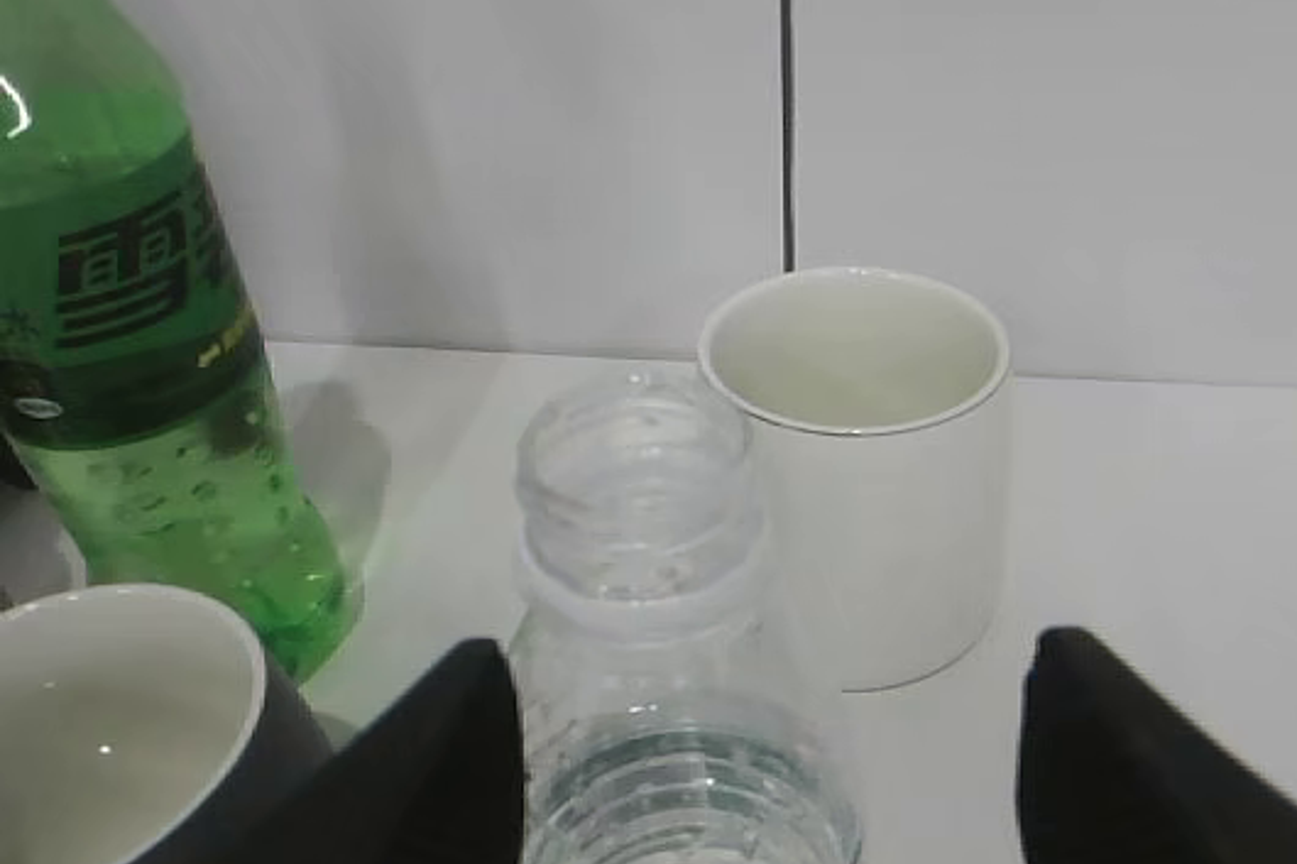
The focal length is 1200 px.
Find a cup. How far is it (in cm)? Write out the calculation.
Location: (867, 375)
Opposite edges: (819, 269), (973, 645)
Span in the image = √((973 − 819)² + (645 − 269)²) = 406 px
Real span ≈ 11.2 cm
Distance from the camera = focal length × real span / span in the image = 1200 × 11.2 / 406 = 33.1 cm
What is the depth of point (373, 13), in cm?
40.0
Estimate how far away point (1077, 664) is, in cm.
10.7
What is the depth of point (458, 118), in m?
0.42
